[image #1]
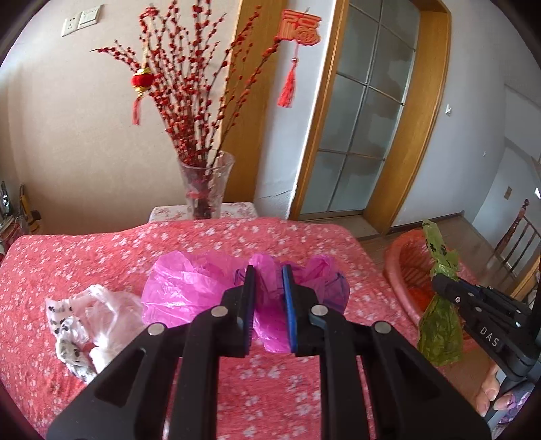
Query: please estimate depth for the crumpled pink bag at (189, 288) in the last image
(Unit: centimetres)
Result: roughly 11.4cm
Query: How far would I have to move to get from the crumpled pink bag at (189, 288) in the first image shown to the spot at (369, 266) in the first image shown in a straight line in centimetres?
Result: roughly 28.5cm
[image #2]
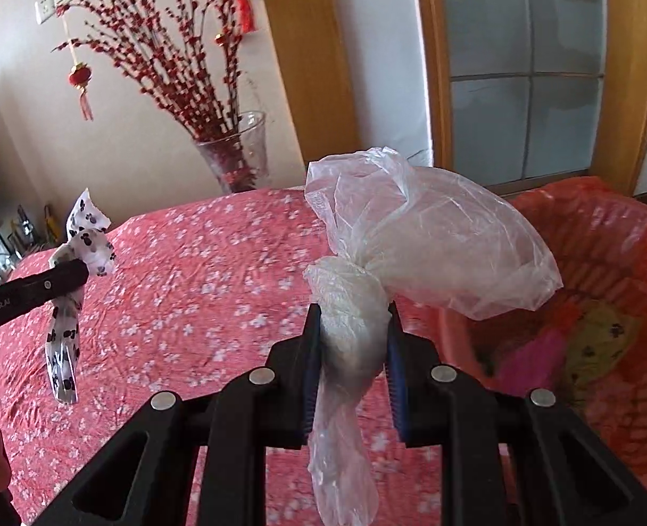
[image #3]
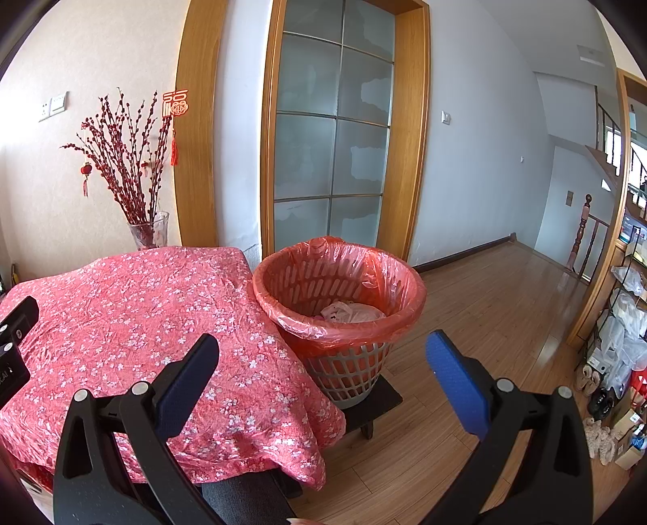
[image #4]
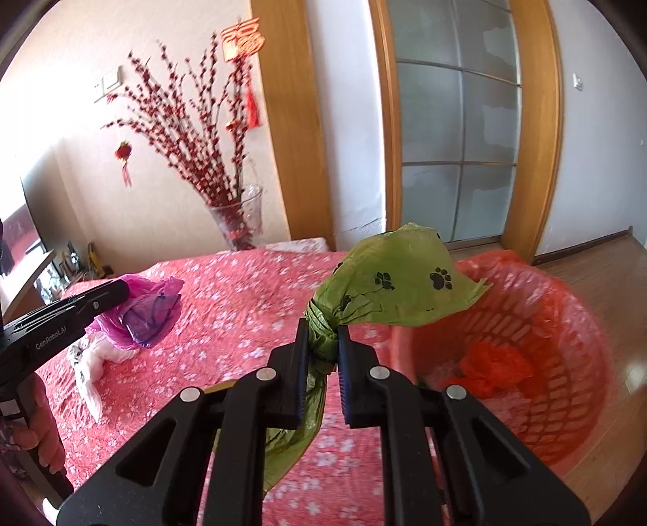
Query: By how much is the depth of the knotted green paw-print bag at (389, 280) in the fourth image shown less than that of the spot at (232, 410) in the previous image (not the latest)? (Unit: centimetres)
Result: 6.1cm
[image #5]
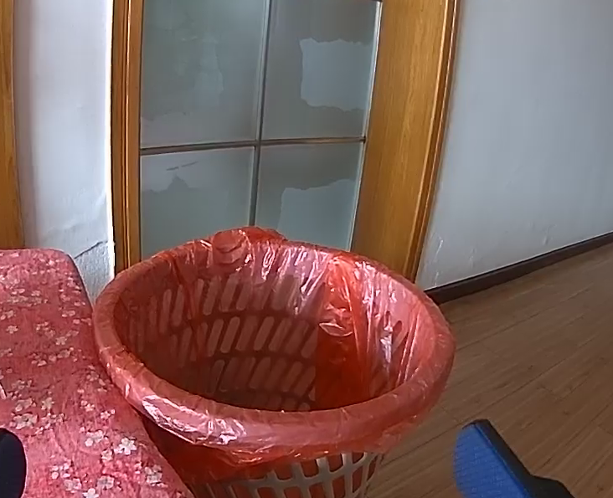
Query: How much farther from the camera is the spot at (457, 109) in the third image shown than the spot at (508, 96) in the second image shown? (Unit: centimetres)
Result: 38.3cm
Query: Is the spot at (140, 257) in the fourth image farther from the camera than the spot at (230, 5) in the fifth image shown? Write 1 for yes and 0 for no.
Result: 0
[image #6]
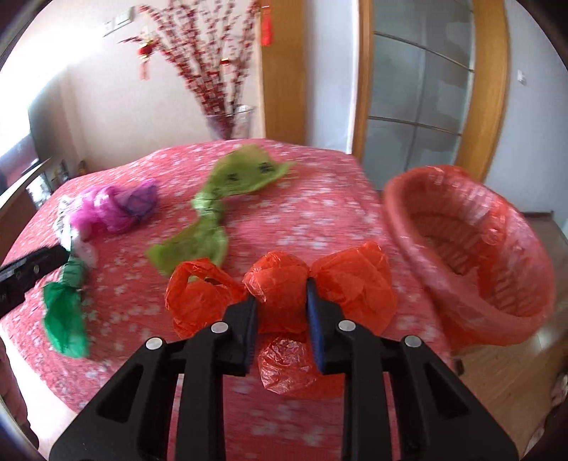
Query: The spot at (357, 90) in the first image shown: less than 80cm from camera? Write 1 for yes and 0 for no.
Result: 0
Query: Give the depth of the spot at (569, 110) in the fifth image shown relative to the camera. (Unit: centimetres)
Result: roughly 207.6cm
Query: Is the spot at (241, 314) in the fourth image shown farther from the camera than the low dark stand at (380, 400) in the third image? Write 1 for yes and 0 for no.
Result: 0
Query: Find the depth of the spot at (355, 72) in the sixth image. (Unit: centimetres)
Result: roughly 63.7cm
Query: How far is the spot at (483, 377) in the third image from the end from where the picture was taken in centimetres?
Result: roughly 29.5cm
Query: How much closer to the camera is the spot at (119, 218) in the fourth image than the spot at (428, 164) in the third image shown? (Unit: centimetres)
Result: 67.1cm
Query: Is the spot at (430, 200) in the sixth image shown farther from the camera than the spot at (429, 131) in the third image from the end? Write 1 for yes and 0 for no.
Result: 0
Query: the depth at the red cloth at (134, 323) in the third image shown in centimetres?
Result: roughly 27.4cm
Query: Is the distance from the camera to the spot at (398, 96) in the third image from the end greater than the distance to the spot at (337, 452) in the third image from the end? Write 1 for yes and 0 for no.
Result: 1
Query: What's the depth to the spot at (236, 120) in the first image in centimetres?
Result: roughly 67.2cm
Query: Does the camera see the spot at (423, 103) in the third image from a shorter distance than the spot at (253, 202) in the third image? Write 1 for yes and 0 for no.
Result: 0
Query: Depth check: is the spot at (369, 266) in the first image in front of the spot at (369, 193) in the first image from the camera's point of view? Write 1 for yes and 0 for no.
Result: 1
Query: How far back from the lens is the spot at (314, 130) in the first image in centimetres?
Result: roughly 79.5cm
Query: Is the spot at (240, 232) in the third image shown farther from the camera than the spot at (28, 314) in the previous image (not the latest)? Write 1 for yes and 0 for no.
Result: 1
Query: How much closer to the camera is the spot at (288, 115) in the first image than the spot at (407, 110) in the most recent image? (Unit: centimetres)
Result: 26.7cm
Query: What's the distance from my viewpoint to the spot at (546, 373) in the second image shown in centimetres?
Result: roughly 26.4cm
